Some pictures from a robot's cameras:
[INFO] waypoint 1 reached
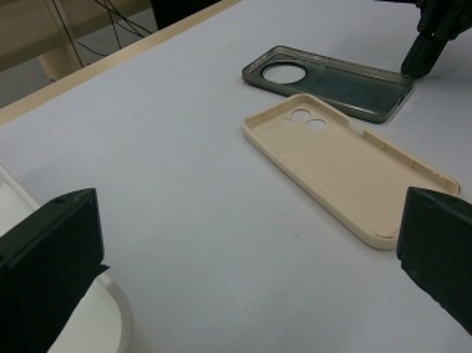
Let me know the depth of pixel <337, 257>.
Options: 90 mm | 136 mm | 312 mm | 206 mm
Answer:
206 mm
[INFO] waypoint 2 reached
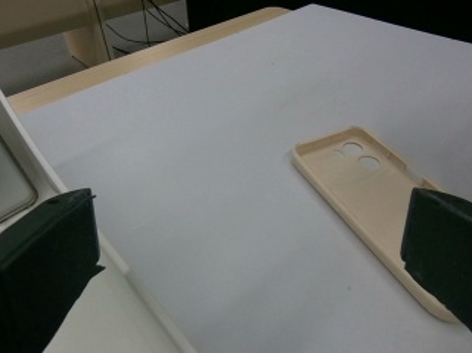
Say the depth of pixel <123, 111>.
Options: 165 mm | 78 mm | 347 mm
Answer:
347 mm
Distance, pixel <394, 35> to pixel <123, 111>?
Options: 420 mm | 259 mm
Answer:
420 mm
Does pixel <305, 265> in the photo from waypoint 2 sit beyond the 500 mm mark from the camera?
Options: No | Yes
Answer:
No
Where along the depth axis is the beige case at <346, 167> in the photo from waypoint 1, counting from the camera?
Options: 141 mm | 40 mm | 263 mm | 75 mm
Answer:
263 mm
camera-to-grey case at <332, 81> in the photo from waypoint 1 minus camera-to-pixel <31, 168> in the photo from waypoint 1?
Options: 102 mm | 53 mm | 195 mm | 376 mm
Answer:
53 mm
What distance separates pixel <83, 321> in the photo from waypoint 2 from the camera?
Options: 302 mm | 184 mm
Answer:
184 mm
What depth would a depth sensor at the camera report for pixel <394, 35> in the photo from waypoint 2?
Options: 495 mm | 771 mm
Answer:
495 mm
